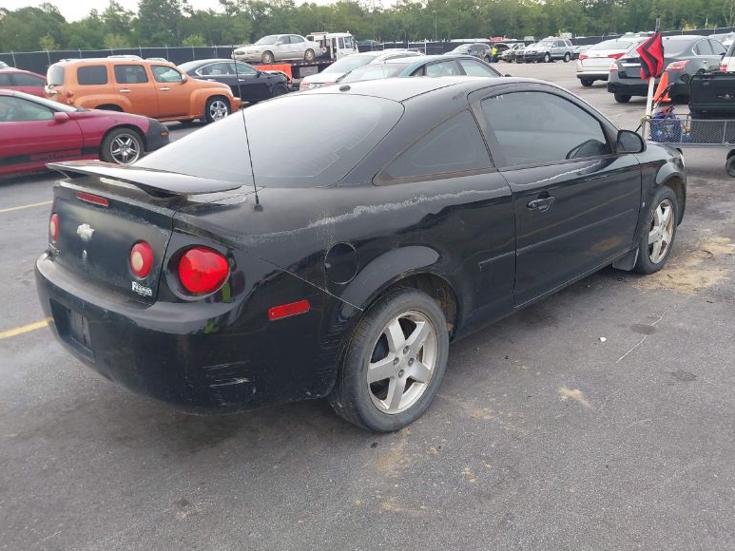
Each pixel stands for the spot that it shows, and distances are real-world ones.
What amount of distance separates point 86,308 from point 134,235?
0.42m

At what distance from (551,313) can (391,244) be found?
6.65 ft

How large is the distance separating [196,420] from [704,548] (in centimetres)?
229

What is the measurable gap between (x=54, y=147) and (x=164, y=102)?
520cm

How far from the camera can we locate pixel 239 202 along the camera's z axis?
2.63 meters

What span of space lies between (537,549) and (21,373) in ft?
9.88

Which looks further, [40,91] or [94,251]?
[40,91]

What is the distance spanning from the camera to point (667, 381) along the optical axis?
3544mm

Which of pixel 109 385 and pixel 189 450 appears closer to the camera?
pixel 189 450

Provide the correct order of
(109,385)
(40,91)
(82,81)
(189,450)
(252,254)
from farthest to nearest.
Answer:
(40,91) > (82,81) > (109,385) > (189,450) > (252,254)

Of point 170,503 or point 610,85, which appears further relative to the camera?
point 610,85

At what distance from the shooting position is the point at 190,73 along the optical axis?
17210mm

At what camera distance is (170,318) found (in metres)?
2.48

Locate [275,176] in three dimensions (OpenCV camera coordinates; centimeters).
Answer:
(-42, -45, 295)

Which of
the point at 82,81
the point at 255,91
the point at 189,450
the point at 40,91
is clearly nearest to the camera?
the point at 189,450

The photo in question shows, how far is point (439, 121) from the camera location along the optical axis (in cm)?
331

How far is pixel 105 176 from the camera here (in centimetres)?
286

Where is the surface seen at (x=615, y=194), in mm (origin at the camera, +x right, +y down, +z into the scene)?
(1648, -540, 4319)

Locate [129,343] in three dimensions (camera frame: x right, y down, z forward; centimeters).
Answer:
(-94, 27, 258)

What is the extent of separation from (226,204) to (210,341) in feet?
1.81

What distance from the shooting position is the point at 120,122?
10.4 meters

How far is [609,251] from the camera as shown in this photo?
14.6ft

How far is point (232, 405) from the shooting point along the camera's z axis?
8.55 feet
